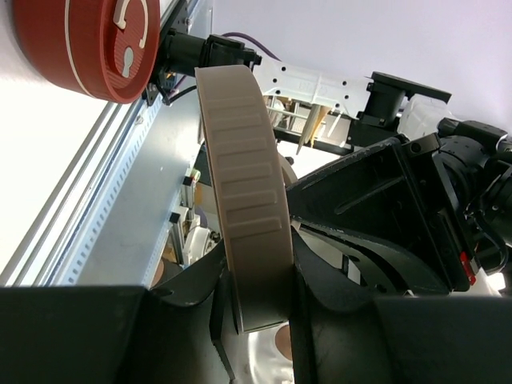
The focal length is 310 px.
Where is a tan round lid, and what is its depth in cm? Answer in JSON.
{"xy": [248, 183], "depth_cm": 9.0}
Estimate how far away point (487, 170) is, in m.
0.242
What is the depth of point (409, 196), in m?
0.181
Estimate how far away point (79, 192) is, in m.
0.356
